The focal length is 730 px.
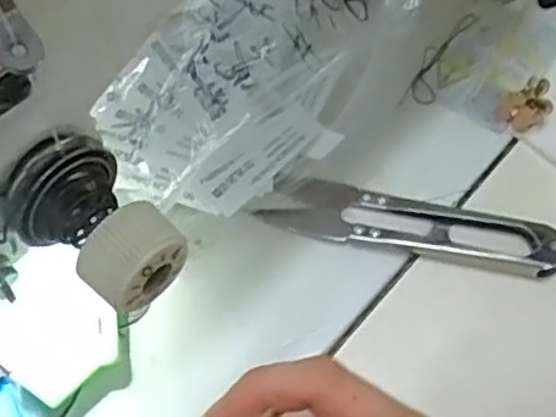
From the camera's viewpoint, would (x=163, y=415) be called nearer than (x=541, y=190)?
Yes

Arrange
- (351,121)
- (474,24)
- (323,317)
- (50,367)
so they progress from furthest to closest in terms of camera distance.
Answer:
(474,24) > (351,121) > (323,317) > (50,367)

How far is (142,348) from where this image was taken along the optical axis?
0.855 ft

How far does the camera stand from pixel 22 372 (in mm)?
244

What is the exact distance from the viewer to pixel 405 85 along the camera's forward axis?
1.050 ft

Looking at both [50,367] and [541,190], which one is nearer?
[50,367]

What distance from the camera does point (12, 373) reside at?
0.804 feet

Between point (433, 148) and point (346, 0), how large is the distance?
0.071 metres

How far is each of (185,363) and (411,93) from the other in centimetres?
15.3

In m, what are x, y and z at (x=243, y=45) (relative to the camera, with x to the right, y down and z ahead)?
(-0.013, -0.059, 0.266)

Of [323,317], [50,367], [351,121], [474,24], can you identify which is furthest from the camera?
[474,24]

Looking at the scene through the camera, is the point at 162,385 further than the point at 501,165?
No

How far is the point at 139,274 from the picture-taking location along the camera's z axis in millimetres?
135

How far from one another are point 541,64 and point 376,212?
11.1 cm

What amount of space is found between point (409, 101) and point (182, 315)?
136 mm

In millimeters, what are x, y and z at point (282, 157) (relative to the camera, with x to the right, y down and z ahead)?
(2, -20, 290)

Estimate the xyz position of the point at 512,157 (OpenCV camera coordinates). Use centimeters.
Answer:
(9.7, -2.1, 30.3)

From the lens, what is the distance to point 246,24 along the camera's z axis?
26.7cm

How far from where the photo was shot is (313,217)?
28.5cm

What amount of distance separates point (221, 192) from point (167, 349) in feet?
0.201

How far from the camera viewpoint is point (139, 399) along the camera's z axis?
0.253 m

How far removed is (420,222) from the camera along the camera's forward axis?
283mm

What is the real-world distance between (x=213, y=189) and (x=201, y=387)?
0.073 m
